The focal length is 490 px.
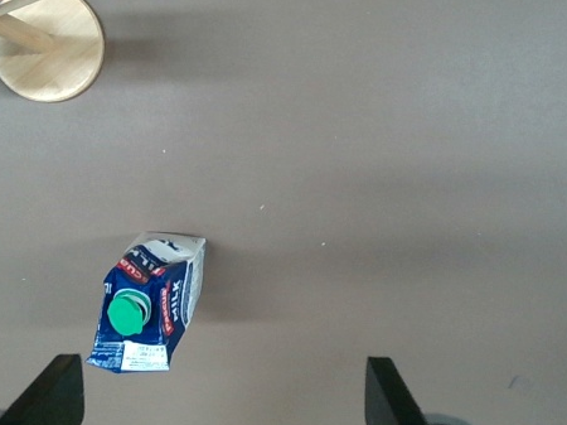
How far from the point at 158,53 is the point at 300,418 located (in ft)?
1.551

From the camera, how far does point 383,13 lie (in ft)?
1.792

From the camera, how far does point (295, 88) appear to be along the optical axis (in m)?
0.552

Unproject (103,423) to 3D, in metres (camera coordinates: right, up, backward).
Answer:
(-0.226, -0.264, -0.604)

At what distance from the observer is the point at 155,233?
56.5 centimetres

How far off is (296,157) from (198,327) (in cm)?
23.6

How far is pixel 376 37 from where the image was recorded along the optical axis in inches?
21.65

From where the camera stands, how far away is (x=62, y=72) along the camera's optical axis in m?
0.521

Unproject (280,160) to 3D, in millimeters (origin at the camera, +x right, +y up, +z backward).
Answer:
(-4, 60, -564)

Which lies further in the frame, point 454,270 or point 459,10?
point 454,270

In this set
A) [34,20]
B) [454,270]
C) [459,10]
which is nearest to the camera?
[34,20]

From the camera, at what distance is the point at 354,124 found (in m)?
0.564

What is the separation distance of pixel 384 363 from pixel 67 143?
49.7 cm

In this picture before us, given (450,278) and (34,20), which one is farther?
(450,278)

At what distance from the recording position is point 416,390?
625 millimetres

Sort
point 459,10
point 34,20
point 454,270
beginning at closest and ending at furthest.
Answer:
point 34,20, point 459,10, point 454,270

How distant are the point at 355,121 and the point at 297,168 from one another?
8.5 cm

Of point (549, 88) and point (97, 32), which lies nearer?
point (97, 32)

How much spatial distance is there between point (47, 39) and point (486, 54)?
0.487m

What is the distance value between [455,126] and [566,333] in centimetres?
29.7

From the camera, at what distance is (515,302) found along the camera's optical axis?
614 millimetres

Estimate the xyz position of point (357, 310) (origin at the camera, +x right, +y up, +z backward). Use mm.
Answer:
(88, -119, -601)

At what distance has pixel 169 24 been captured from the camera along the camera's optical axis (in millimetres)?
531
